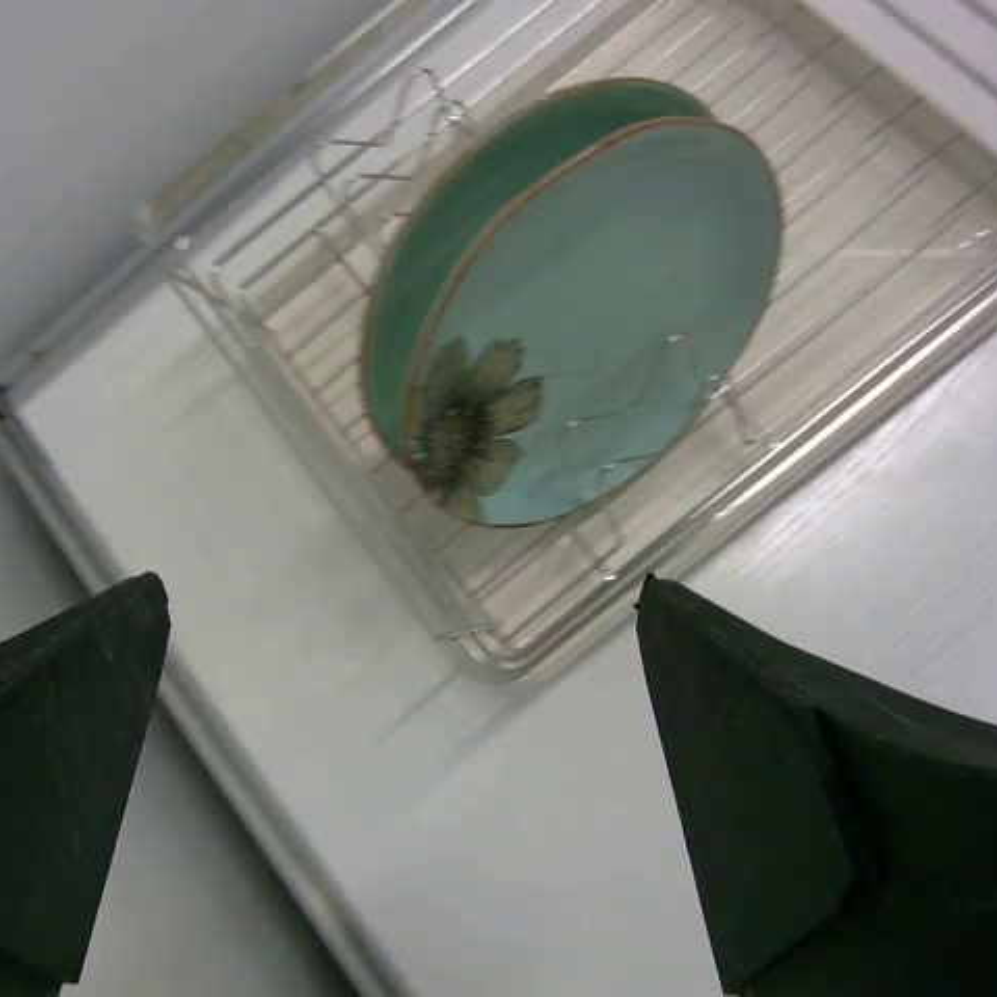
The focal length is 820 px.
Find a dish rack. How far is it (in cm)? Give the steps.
Position in the image: (914, 239)
Opposite edges: (322, 484), (868, 56)
Apparent size = √((868 − 322)² + (484 − 56)²) = 694 px
Real size ≈ 41.0 cm
Depth = focal length × real size / apparent size = 820 × 41.0 / 694 = 48.4 cm
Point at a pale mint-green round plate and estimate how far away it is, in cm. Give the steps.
Position in the image: (590, 316)
Opposite edges: (425, 489), (761, 153)
Apparent size = √((761 − 425)² + (489 − 153)²) = 475 px
Real size ≈ 19.4 cm
Depth = focal length × real size / apparent size = 820 × 19.4 / 475 = 33.5 cm
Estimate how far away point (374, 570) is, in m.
0.496
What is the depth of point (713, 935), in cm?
11.1
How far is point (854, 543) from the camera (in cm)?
44.4
